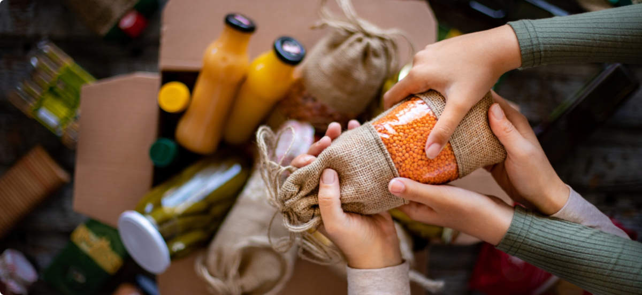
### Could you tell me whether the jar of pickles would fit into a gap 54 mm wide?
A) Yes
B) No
B) No

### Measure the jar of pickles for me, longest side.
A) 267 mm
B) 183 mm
B) 183 mm

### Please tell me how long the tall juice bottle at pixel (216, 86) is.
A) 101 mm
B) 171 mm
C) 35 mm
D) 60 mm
B) 171 mm

